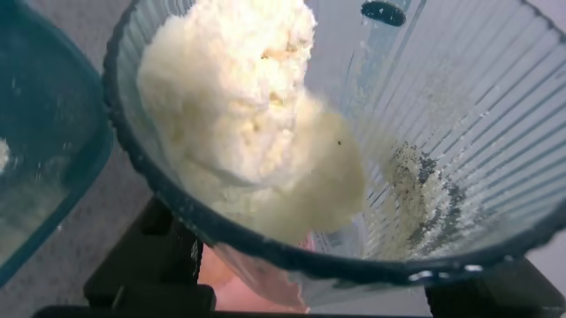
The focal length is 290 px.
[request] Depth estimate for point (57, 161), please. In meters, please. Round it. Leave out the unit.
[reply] 0.18
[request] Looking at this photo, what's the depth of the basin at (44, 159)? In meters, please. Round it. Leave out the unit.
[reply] 0.18
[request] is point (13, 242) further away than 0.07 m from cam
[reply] yes
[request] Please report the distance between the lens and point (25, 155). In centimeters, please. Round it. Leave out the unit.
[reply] 17
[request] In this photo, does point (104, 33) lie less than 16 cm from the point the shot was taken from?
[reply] no
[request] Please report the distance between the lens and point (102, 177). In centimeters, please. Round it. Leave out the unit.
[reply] 22
